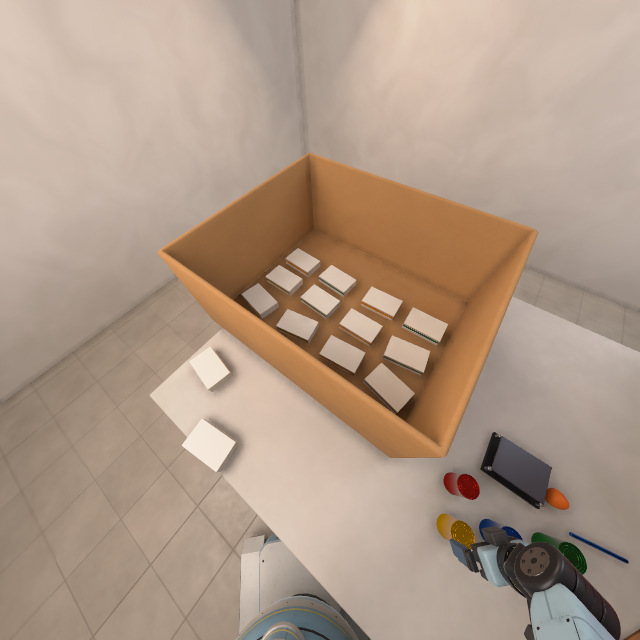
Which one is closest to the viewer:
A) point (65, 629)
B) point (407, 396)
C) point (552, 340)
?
point (407, 396)

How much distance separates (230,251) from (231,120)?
170.3cm

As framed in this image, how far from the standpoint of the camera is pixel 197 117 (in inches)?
67.57

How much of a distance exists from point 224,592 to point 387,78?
3.47 metres

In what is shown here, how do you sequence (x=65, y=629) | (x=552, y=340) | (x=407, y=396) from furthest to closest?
(x=65, y=629)
(x=552, y=340)
(x=407, y=396)

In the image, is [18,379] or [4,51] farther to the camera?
[18,379]

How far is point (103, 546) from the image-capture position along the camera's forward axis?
1236 mm

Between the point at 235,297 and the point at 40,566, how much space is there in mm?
1742

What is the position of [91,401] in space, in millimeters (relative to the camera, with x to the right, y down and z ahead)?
(-1618, 577, 1633)

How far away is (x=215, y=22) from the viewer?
1530 millimetres

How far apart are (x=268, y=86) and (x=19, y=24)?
1.52 meters

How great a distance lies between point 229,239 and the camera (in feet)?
3.06

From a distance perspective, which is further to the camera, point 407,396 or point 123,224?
point 123,224

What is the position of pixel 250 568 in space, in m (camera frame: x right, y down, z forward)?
(-0.325, 1.162, 1.078)

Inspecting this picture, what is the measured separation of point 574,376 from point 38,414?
10.070 feet

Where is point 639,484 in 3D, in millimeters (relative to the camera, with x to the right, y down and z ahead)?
(1021, 526, 737)

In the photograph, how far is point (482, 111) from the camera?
1.64 m

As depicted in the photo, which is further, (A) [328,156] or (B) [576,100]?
(A) [328,156]

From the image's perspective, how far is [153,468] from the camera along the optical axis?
1.41 metres

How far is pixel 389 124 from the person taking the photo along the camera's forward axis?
79.97 inches

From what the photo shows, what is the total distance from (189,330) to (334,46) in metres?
2.61

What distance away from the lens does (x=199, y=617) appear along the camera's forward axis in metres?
1.10

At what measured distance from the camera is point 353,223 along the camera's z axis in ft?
3.86
